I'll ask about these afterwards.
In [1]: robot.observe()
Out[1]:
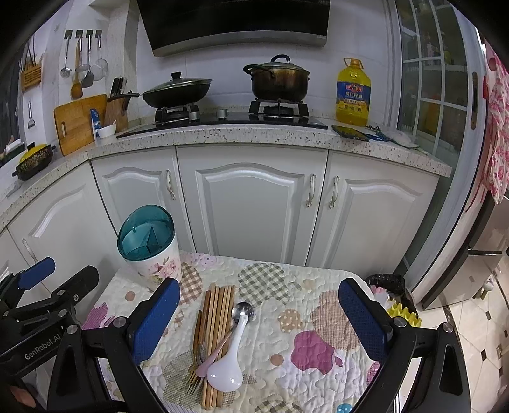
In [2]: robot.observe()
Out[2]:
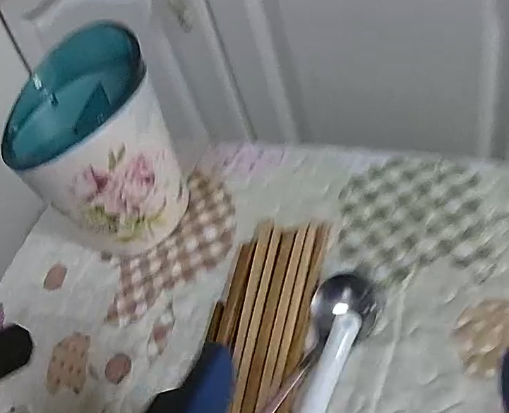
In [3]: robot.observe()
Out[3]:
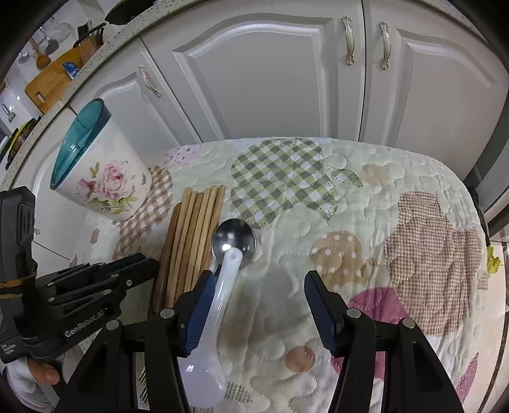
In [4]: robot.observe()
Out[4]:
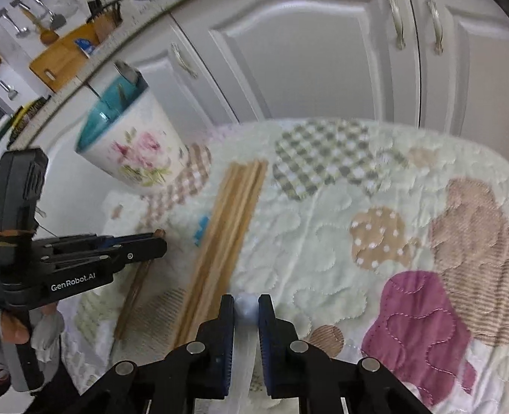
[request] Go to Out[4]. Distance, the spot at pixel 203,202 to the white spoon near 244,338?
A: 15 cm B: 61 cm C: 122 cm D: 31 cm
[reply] A: 15 cm
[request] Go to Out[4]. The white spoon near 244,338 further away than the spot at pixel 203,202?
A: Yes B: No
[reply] B: No
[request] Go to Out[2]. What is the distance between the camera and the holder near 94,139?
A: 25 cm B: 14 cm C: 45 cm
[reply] A: 25 cm
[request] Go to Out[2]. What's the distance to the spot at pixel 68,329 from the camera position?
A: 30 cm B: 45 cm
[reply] A: 30 cm
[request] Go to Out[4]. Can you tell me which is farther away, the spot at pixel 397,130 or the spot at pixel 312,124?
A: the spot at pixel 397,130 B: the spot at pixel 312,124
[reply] B: the spot at pixel 312,124
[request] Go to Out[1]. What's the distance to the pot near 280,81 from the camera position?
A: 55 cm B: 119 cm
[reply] A: 55 cm
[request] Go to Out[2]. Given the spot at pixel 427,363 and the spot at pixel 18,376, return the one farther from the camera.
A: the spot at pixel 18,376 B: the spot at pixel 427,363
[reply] A: the spot at pixel 18,376
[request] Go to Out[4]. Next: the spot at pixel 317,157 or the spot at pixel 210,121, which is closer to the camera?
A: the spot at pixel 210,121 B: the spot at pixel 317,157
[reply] B: the spot at pixel 317,157
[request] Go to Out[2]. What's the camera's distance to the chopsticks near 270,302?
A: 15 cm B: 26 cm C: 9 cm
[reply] B: 26 cm
